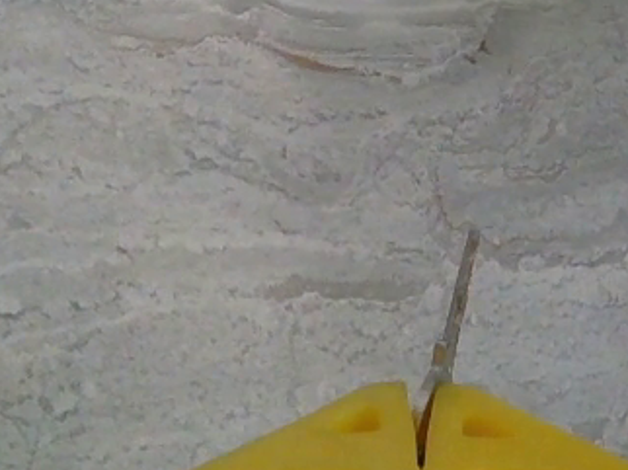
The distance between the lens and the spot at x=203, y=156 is 172 mm.
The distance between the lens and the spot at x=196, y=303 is 167 mm.
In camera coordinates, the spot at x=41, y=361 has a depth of 150 mm.
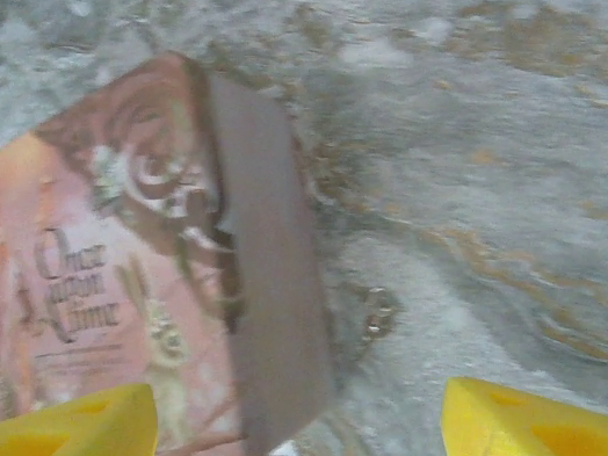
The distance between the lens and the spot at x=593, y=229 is 183 mm.
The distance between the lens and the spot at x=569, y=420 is 72 mm.
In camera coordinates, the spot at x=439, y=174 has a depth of 214 mm.
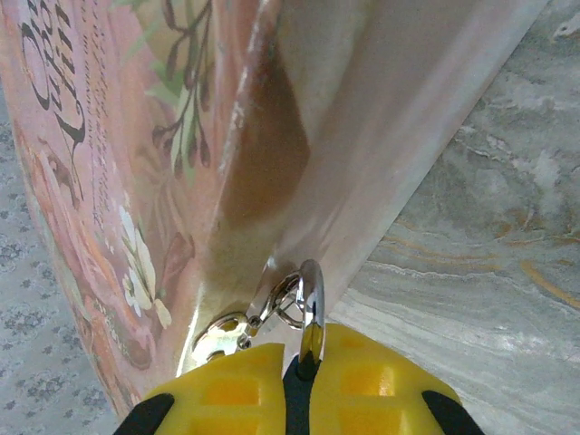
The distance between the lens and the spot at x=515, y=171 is 97 mm.
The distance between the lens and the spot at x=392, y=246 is 134 mm.
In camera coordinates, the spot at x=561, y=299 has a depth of 97 mm.
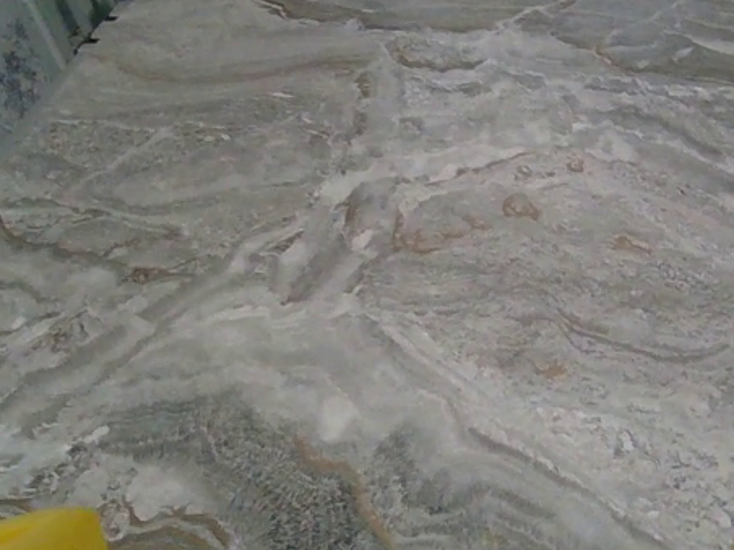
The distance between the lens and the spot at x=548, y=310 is 211 mm.
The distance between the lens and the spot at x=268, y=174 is 278 mm.
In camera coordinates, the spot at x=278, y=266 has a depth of 238 mm.
